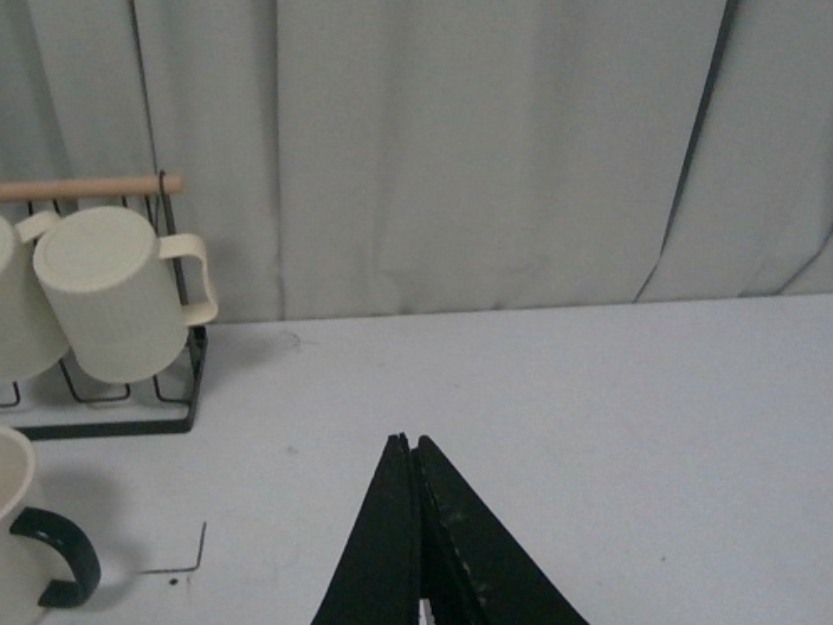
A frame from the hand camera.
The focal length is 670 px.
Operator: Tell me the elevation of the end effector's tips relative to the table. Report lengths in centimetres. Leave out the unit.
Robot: 26.5
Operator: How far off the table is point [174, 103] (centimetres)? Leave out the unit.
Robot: 21.0
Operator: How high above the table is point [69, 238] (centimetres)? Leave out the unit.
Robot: 15.9
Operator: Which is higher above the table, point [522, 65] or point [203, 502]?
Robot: point [522, 65]
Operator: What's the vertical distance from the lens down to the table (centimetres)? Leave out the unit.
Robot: 33.6
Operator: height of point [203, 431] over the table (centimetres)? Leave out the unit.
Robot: 0.0
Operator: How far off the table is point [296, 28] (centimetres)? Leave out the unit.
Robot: 26.0
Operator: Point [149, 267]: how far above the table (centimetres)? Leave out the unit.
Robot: 14.5
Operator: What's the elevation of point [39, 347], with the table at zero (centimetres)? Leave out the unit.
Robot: 8.3
